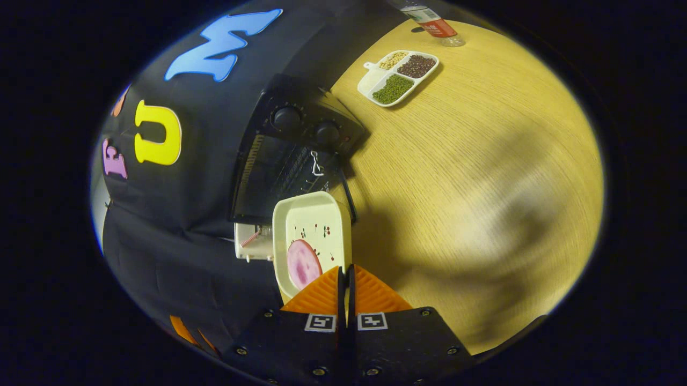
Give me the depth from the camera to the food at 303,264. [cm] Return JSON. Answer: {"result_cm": 18.2}
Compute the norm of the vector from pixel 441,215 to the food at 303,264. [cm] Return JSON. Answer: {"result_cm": 16.9}
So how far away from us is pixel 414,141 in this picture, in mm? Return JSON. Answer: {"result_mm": 207}
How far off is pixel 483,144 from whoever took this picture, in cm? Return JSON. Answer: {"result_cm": 13.0}
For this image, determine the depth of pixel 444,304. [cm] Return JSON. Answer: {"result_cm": 13.3}
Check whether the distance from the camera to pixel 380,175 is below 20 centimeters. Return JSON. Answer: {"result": false}
